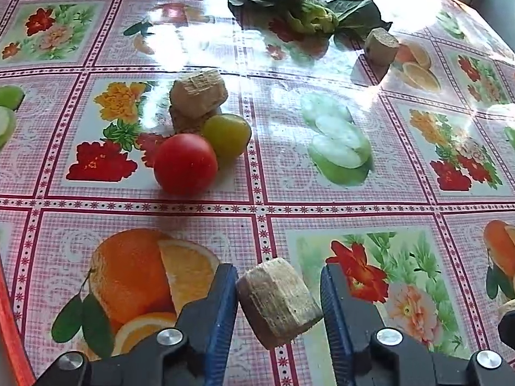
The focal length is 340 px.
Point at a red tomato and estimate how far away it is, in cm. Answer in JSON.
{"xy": [184, 165], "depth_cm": 15.9}
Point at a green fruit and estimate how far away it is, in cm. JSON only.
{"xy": [229, 132], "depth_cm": 18.3}
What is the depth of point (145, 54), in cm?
23.9
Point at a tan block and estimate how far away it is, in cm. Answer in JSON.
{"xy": [278, 305], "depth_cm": 10.3}
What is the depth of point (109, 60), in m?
0.23
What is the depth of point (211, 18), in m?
0.29
